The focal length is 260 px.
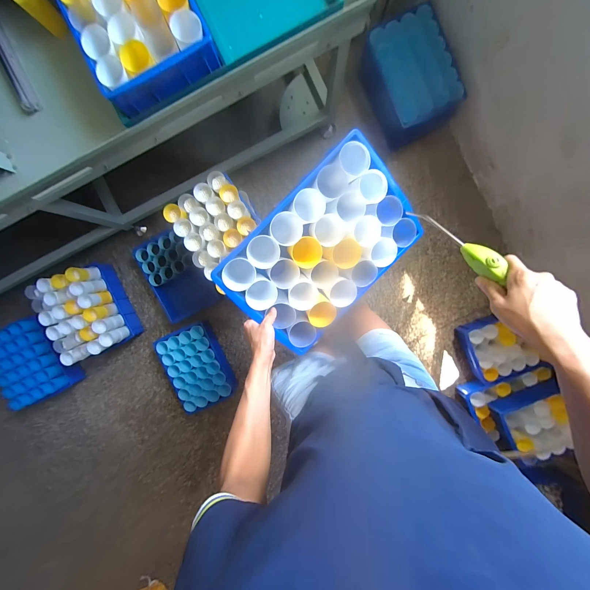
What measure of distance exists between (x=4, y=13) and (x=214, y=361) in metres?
1.231

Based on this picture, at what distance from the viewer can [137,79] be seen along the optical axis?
56.5 centimetres

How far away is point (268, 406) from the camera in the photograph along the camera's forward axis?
0.459m

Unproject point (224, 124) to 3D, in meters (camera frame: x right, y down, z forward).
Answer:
(-0.322, -0.782, 1.192)

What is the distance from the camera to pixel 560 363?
289 millimetres

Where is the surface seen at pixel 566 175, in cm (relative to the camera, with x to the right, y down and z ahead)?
(90.8, -39.9, 86.8)

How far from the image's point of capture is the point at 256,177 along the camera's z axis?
1.226 metres

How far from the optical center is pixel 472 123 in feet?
3.547

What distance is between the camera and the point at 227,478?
1.178 feet

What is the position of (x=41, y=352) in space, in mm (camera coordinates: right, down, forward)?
(-1112, 251, 1136)

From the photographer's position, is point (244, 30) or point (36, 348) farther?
point (36, 348)

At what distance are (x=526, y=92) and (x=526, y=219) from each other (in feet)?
1.491

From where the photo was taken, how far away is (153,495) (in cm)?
132.1

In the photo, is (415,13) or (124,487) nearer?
(415,13)

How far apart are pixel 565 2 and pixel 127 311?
1.834 meters

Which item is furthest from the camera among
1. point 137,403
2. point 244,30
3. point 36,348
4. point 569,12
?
point 137,403

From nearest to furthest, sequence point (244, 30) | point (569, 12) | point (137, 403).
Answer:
point (244, 30), point (569, 12), point (137, 403)

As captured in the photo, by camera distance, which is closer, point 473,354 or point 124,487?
point 473,354

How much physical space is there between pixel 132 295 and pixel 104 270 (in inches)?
6.31

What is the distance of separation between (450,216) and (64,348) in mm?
1782

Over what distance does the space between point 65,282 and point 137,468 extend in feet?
3.191

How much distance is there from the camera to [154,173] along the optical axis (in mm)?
1124

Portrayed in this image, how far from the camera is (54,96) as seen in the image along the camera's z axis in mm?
718
